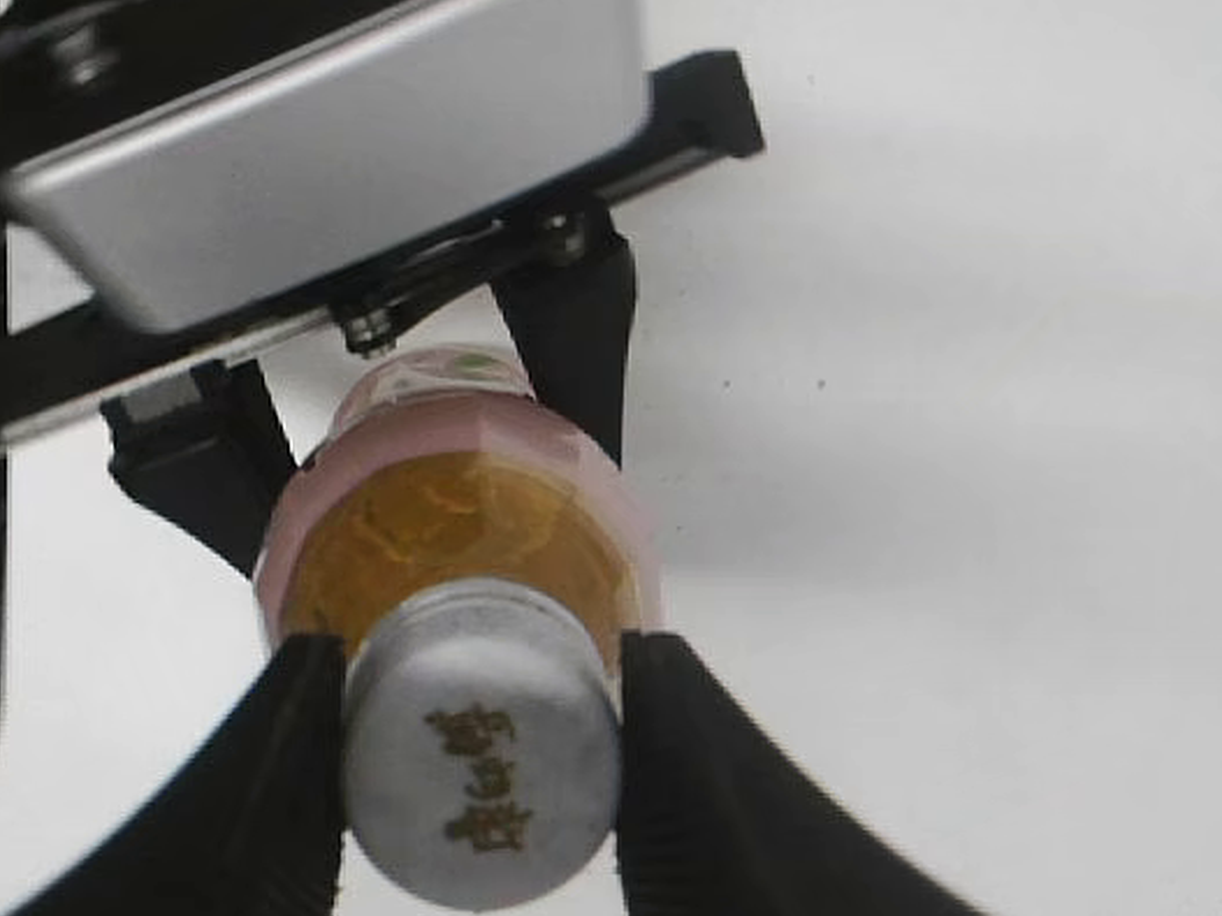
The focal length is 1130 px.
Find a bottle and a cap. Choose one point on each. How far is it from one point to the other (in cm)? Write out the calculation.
Bottle: at (457, 536), depth ≈ 14.0 cm
Cap: at (483, 733), depth ≈ 10.7 cm
Difference in the image plane ≈ 1.7 cm
Depth difference = 14.0 - 10.7 = 3.3 cm
Distance = √(difference in the image plane² + depth difference²) = √(1.7² + 3.3²) = 3.7 cm
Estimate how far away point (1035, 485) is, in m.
0.35
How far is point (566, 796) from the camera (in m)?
0.11
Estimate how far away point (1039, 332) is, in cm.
34.8
